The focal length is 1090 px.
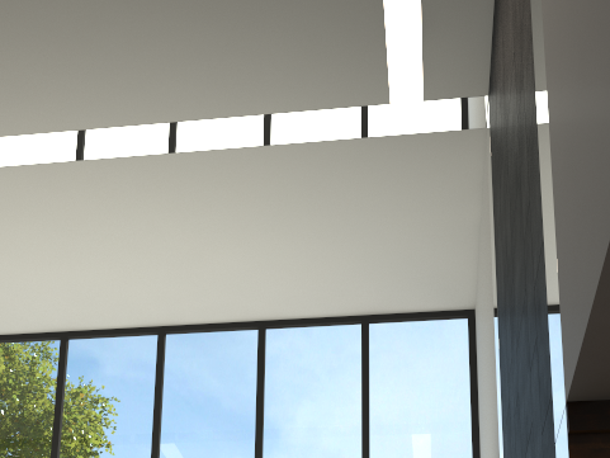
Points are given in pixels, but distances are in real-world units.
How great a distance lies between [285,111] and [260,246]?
5.02 ft

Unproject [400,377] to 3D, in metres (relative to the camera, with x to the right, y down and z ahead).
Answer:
(0.78, 1.17, 8.97)

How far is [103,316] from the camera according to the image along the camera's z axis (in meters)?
9.33

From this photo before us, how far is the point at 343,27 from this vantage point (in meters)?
6.55

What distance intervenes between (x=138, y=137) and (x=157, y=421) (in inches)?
105

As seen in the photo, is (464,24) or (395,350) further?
(395,350)

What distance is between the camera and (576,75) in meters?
2.99

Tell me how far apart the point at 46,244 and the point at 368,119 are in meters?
2.71

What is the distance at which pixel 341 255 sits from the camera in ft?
27.9

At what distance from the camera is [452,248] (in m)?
8.41

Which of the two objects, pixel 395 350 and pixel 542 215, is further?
pixel 395 350

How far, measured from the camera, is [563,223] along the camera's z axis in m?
3.22

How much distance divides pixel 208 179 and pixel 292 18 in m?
1.56

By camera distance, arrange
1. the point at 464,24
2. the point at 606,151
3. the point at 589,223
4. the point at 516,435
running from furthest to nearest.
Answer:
the point at 464,24 → the point at 516,435 → the point at 589,223 → the point at 606,151

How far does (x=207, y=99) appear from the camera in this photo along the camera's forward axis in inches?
277

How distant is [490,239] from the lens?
273 inches

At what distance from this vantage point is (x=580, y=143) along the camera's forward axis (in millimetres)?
2900

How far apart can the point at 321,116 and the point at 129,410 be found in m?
3.27

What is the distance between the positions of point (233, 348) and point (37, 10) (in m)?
3.66

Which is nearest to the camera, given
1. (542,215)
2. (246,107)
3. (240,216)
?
(542,215)

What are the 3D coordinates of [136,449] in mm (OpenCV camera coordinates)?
(-1391, 1763, 8901)

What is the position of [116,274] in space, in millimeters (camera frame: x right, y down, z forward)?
(-1477, 343, 8753)

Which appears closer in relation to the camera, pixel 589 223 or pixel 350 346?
pixel 589 223
